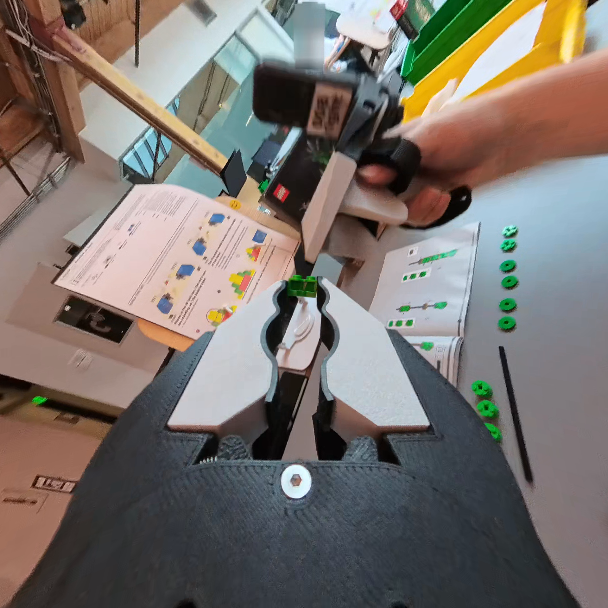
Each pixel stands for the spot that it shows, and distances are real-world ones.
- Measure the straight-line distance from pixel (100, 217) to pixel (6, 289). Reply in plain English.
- I'd say 1.45 meters.
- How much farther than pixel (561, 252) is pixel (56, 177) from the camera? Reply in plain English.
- Something like 3.21 meters.
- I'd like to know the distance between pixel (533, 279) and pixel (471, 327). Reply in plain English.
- Estimated: 0.08 meters.
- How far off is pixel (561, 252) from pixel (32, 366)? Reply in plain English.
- It comes to 4.94 meters.
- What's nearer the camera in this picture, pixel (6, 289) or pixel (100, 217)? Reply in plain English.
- The closer one is pixel (6, 289).
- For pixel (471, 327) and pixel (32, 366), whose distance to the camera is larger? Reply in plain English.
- It would be pixel (32, 366).
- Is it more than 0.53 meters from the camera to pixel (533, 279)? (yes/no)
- no
